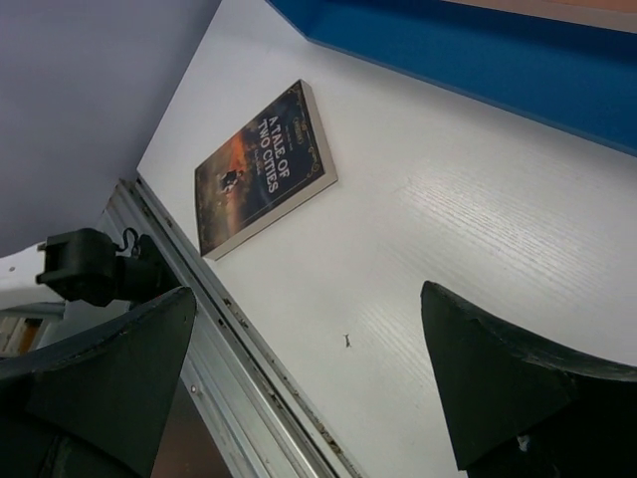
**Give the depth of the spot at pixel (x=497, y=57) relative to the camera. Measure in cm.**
32.5 centimeters

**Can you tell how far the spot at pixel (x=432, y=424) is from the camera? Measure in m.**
0.301 meters

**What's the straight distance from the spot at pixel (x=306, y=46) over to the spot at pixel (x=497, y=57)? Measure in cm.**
25.8 centimeters

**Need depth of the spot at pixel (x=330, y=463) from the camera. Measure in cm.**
34.8 centimeters

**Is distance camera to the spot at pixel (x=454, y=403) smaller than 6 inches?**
yes

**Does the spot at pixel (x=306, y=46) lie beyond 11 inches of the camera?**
yes

